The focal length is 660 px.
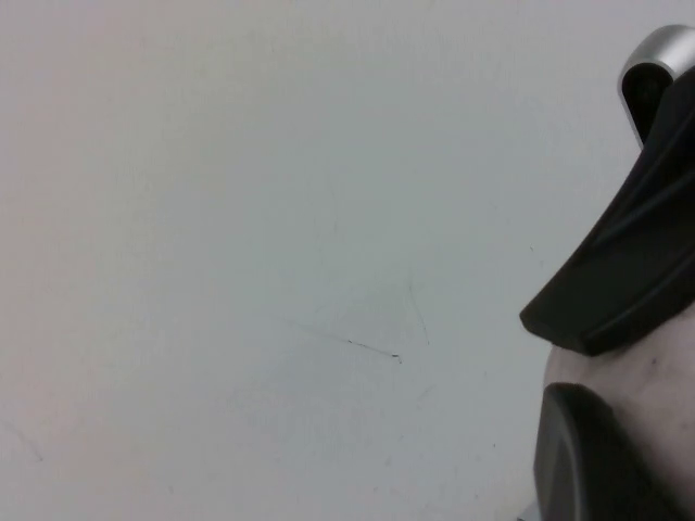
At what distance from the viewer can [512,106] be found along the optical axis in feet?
1.77

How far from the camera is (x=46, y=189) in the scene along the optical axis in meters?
0.40

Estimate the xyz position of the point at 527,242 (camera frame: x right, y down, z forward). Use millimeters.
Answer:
(149, -20, 556)

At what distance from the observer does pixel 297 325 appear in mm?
480

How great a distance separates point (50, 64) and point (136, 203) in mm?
96

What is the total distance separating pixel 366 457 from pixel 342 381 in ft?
0.21

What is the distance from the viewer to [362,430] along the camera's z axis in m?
0.51

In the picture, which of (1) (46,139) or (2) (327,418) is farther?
(2) (327,418)

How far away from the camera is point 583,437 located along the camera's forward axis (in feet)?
0.31

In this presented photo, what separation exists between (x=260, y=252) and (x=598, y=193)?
1.000 ft

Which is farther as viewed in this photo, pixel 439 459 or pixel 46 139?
pixel 439 459

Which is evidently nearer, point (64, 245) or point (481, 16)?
point (64, 245)

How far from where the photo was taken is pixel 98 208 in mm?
414

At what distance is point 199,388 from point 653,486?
397mm

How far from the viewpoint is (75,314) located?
412 mm

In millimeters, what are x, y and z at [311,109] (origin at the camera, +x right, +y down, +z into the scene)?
(-27, -113, 474)

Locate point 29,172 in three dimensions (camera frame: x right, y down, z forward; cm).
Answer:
(-19.0, -5.6, 39.7)

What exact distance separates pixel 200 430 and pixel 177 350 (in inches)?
2.28

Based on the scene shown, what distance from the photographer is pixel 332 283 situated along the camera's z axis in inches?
19.30

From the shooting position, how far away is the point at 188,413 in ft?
1.46

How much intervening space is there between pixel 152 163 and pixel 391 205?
178 mm
